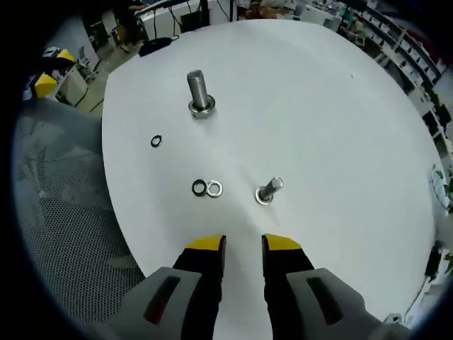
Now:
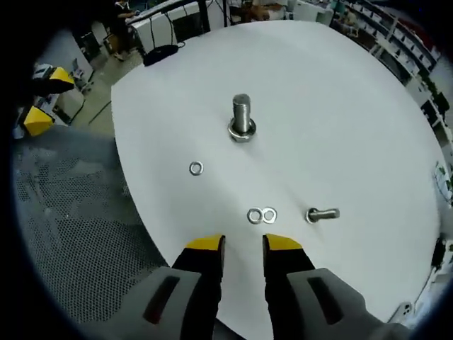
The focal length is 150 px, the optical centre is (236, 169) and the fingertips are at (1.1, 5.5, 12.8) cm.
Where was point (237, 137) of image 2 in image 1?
[196, 113]
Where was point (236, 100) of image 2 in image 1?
[189, 76]
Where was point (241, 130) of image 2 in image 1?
[199, 106]
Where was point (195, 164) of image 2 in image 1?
[156, 137]
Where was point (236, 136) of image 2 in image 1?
[195, 112]
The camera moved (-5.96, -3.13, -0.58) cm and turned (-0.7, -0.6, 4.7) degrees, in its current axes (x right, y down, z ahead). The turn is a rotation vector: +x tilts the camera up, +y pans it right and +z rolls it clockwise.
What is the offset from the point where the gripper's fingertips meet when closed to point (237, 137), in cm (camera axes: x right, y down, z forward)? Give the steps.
In image 1: (196, 113)
Lens distortion: too large to triangulate
Depth ≈ 19.3 cm
Right of the camera = (x - centre x) · depth / focal length = (237 - 236) · 19.3 / 150 = 0.1 cm
Down from the camera = (y - centre y) · depth / focal length = (137 - 169) · 19.3 / 150 = -4.1 cm
Offset = (right, down, depth) - fingertips = (0.1, -4.1, 19.3) - (1.1, 5.5, 12.8) = (-1.0, -9.6, 6.5) cm
If I closed now, would that point be between the fingertips? no
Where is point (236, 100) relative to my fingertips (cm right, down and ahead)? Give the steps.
In image 1: (189, 76)
Lens distortion: too large to triangulate
Depth ≈ 14.6 cm
Right of the camera ≈ -0.1 cm
Down from the camera ≈ -7.2 cm
Offset = (right, down, depth) - fingertips = (-0.1, -7.2, 14.6) - (1.1, 5.5, 12.8) = (-1.2, -12.7, 1.8) cm
If I closed now, would that point be between the fingertips? no
